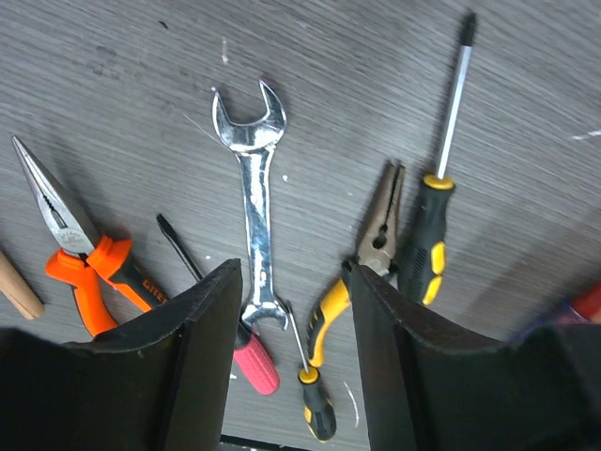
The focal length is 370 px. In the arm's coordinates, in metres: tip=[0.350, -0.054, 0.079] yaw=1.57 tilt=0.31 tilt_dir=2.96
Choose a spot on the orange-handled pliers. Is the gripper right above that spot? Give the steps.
Orange-handled pliers: at (86, 254)
Where the gripper would land: (290, 195)
Gap right in the picture ≈ -0.114 m
Gap up in the picture ≈ -0.028 m
Picture right, in the arm's axes = (cos(yaw), sin(yaw)) = (cos(1.57), sin(1.57)) = (0.001, 1.000)
Picture up, in the arm's axes = (-sin(yaw), cos(yaw)) = (-1.000, 0.001)
Move = gap right * picture right + gap up * picture up = -0.114 * (0.001, 1.000) + (-0.028) * (-1.000, 0.001) = (0.028, -0.114) m
Target = tip + move = (0.350, -0.054) + (0.028, -0.114) = (0.378, -0.168) m
Distance to move = sqrt(0.028^2 + (-0.114)^2) = 0.117 m
Lined up (within 0.02 m)? 0.117 >= 0.02, so no
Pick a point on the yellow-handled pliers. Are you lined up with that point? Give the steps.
Yellow-handled pliers: at (377, 244)
Where the gripper would land: (290, 195)
Gap right in the picture ≈ 0.049 m
Gap up in the picture ≈ -0.029 m
Picture right, in the arm's axes = (cos(yaw), sin(yaw)) = (cos(1.57), sin(1.57)) = (0.001, 1.000)
Picture up, in the arm's axes = (-sin(yaw), cos(yaw)) = (-1.000, 0.001)
Move = gap right * picture right + gap up * picture up = 0.049 * (0.001, 1.000) + (-0.029) * (-1.000, 0.001) = (0.029, 0.049) m
Target = tip + move = (0.350, -0.054) + (0.029, 0.049) = (0.379, -0.005) m
Distance to move = sqrt(0.029^2 + 0.049^2) = 0.057 m
Lined up (within 0.02 m)? 0.057 >= 0.02, so no
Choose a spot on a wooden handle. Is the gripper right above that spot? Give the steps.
Wooden handle: at (15, 288)
Where the gripper would land: (290, 195)
Gap right in the picture ≈ -0.173 m
Gap up in the picture ≈ -0.062 m
Picture right, in the arm's axes = (cos(yaw), sin(yaw)) = (cos(1.57), sin(1.57)) = (0.001, 1.000)
Picture up, in the arm's axes = (-sin(yaw), cos(yaw)) = (-1.000, 0.001)
Move = gap right * picture right + gap up * picture up = -0.173 * (0.001, 1.000) + (-0.062) * (-1.000, 0.001) = (0.062, -0.173) m
Target = tip + move = (0.350, -0.054) + (0.062, -0.173) = (0.412, -0.227) m
Distance to move = sqrt(0.062^2 + (-0.173)^2) = 0.184 m
Lined up (within 0.02 m)? 0.184 >= 0.02, so no
